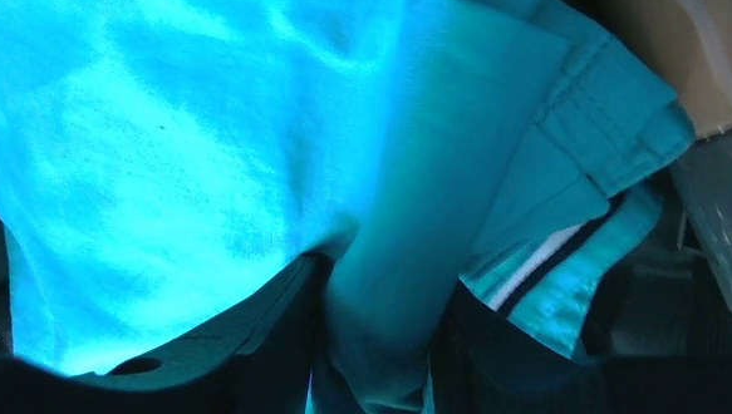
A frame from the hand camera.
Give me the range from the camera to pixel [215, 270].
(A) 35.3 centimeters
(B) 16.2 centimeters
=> (B)
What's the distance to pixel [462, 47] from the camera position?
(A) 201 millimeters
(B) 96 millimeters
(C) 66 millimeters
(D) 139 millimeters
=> (B)
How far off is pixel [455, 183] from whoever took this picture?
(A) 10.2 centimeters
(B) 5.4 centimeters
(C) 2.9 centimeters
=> (A)
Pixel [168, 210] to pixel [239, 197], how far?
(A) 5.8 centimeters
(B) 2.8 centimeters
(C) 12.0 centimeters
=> (B)
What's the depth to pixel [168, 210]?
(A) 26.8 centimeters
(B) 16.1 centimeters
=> (B)
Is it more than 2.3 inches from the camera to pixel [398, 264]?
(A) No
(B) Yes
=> (B)
